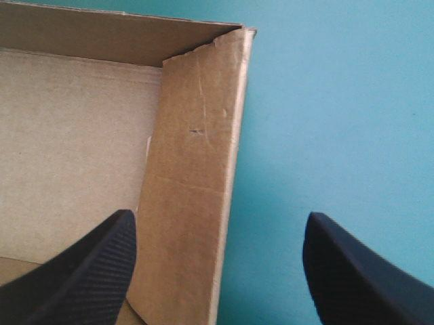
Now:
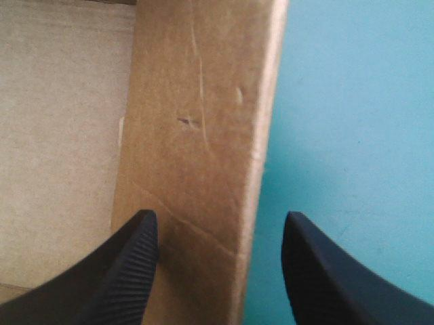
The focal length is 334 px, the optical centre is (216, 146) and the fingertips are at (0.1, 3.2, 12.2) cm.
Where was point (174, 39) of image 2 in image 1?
[188, 87]
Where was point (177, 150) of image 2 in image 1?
[189, 148]
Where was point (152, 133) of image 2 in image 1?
[172, 142]
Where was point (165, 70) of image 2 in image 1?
[182, 104]
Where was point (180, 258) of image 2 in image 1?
[191, 208]
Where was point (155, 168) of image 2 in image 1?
[174, 162]
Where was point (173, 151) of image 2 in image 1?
[187, 149]
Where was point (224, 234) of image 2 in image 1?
[217, 184]
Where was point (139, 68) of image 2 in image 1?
[164, 104]
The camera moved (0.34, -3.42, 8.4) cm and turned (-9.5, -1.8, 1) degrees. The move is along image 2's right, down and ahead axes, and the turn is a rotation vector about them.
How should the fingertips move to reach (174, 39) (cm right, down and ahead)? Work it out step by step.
In image 1: (188, 87)
Lens distortion: small
Without the rotation = (188, 87) rotated by (9.5, 1.8, -1) degrees = (196, 28)
Disparity in x = 196 - 174 = 22 px
Pixels from centre = 196 - 216 = -20 px
Depth = (focal length * move right - pixels from centre * move ahead) / disparity = (334 * 0.34 - (-20) * 8.4) / 22 = (113.56 - (-168)) / 22 = 281.56 / 22 = 12.8 cm
Right of the camera = (x - centre x) * depth / focal length = (174 - 216) * 12.8 / 334 = -1.6 cm
Down from the camera = (y - centre y) * depth / focal length = (39 - 146) * 12.8 / 334 = -4.1 cm
Offset = (right, down, depth) - fingertips = (-1.6, -4.1, 12.8) - (0.1, 3.2, 12.2) = (-1.7, -7.3, 0.6) cm
Would closing now pinch that exact spot? no
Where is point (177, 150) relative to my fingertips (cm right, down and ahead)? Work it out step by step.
In image 1: (189, 148)
Lens distortion: small
Without the rotation = (189, 148) rotated by (9.5, 1.8, -1) degrees = (199, 93)
Disparity in y = 93 - 150 = -57 px
Pixels from centre = 93 - 146 = -53 px
Depth = (focal length * move down - pixels from centre * move ahead) / disparity = (334 * (-3.42) - (-53) * 8.4) / (-57) = (-1142.28 - (-445.2)) / (-57) = -697.08 / (-57) = 12.2 cm
Right of the camera = (x - centre x) * depth / focal length = (177 - 216) * 12.2 / 334 = -1.4 cm
Down from the camera = (y - centre y) * depth / focal length = (150 - 146) * 12.2 / 334 = 0.1 cm
Offset = (right, down, depth) - fingertips = (-1.4, 0.1, 12.2) - (0.1, 3.2, 12.2) = (-1.5, -3.1, 0.0) cm
Would closing now pinch that exact spot? no
